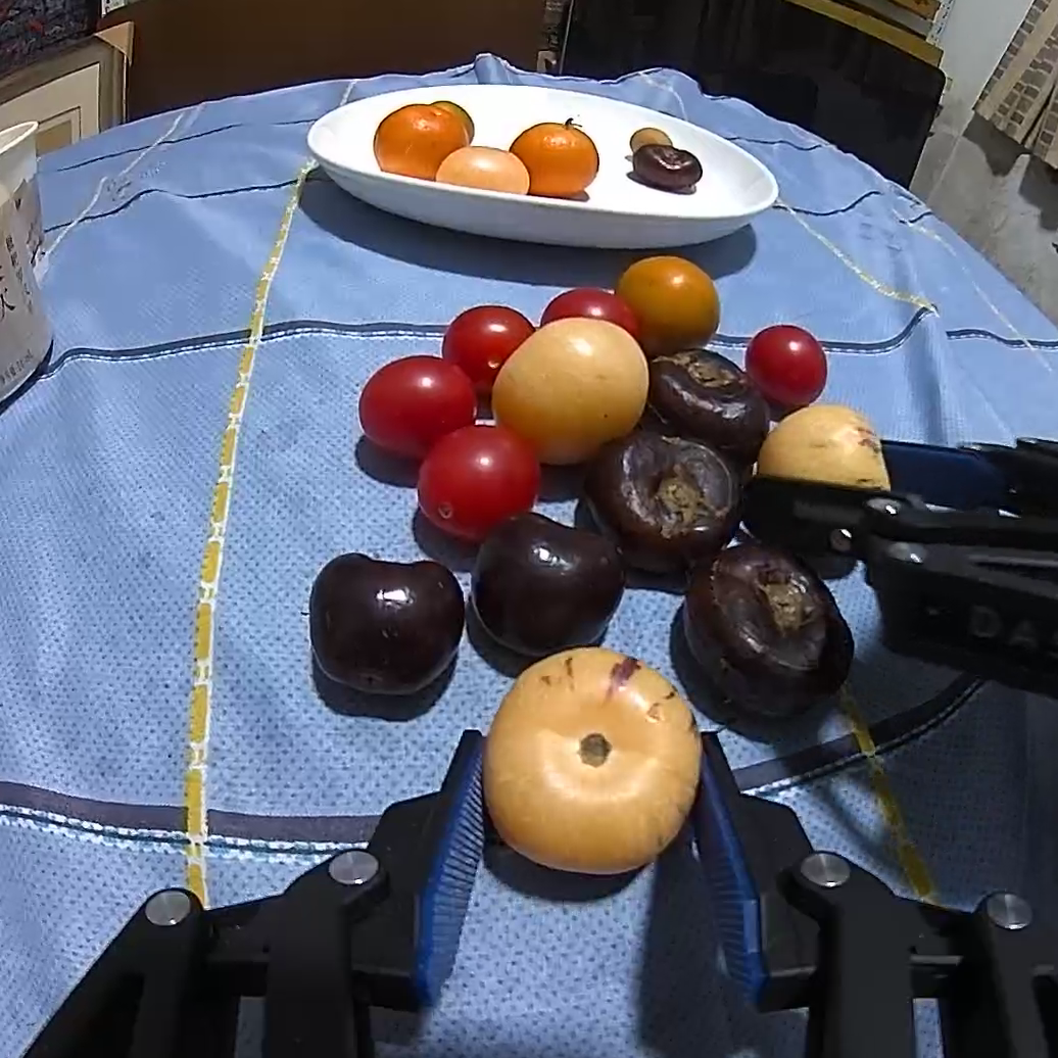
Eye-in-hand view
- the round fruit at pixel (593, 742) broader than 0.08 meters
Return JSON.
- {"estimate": false}
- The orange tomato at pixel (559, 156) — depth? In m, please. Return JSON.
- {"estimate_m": 0.247}
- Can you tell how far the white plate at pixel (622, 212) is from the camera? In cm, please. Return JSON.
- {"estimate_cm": 21.1}
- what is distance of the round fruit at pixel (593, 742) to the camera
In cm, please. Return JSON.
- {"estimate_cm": 10.5}
